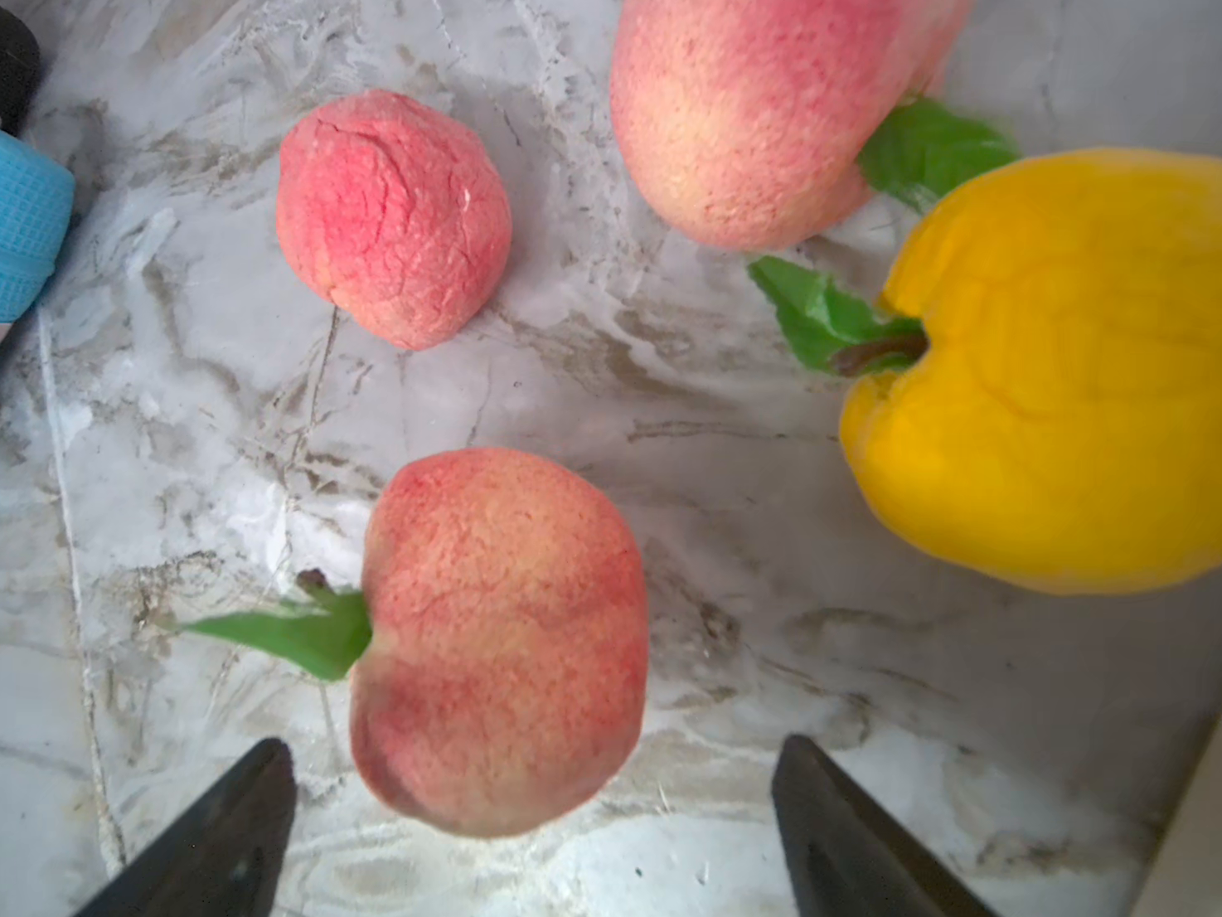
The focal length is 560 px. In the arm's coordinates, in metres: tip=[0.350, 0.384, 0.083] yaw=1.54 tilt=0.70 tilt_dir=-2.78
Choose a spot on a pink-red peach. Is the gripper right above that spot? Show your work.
Pink-red peach: pixel (499, 671)
Spot straight below the gripper: (538, 768)
Error right in the image ≈ -0.005 m
Error up in the image ≈ 0.015 m
Image right, in the arm's axes = (cos(yaw), sin(yaw)) = (cos(1.54), sin(1.54)) = (0.031, 1.000)
Image up, in the arm's axes = (-sin(yaw), cos(yaw)) = (-1.000, 0.031)
Move = error right × image right + error up × image up = -0.005 × (0.031, 1.000) + 0.015 × (-1.000, 0.031) = (-0.015, -0.005) m
Target = tip + move = (0.350, 0.384) + (-0.015, -0.005) = (0.335, 0.379) m
Distance to move = √((-0.015)² + (-0.005)²) = 0.016 m
Lined up (within 0.02 m)? 0.016 < 0.02, so yes
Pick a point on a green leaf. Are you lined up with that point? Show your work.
Green leaf: pixel (930, 147)
Spot straight below the gripper: (538, 768)
Error right in the image ≈ 0.073 m
Error up in the image ≈ 0.107 m
Image right, in the arm's axes = (cos(yaw), sin(yaw)) = (cos(1.54), sin(1.54)) = (0.031, 1.000)
Image up, in the arm's axes = (-sin(yaw), cos(yaw)) = (-1.000, 0.031)
Move = error right × image right + error up × image up = 0.073 × (0.031, 1.000) + 0.107 × (-1.000, 0.031) = (-0.105, 0.076) m
Target = tip + move = (0.350, 0.384) + (-0.105, 0.076) = (0.245, 0.460) m
Distance to move = √((-0.105)² + 0.076²) = 0.130 m
Lined up (within 0.02 m)? 0.130 ≥ 0.02, so no
